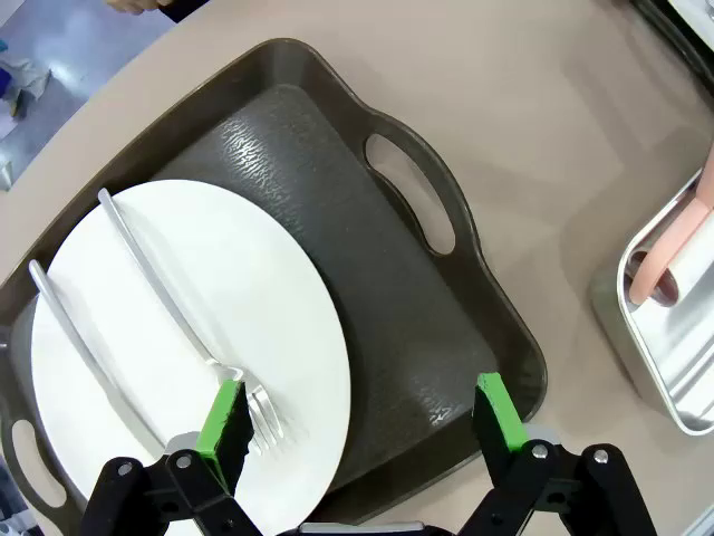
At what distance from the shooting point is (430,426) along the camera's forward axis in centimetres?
23.2

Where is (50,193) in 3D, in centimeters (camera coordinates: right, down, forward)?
(-27.7, -7.3, 28.9)

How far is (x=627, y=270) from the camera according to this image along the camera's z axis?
0.195 meters

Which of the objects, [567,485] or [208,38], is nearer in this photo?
[567,485]

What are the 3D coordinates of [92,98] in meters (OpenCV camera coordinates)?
(-0.245, -0.163, 0.295)

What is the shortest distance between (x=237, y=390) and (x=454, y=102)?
22.7 cm

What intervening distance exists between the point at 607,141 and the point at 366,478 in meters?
0.279

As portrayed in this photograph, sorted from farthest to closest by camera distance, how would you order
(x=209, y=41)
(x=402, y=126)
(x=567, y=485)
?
(x=209, y=41) → (x=402, y=126) → (x=567, y=485)

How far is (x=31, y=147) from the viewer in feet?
4.381

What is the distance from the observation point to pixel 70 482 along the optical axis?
254mm

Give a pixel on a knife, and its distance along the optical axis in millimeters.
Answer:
(77, 335), 248 millimeters

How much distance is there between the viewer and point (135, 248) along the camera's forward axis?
24.4 centimetres

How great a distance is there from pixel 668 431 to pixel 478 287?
184 millimetres

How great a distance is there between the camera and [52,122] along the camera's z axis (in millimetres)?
1332

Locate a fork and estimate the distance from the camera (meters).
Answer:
(156, 279), 0.244 meters

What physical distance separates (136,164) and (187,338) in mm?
134

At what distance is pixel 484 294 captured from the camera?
8.66 inches

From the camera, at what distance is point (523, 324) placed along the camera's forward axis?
206 mm
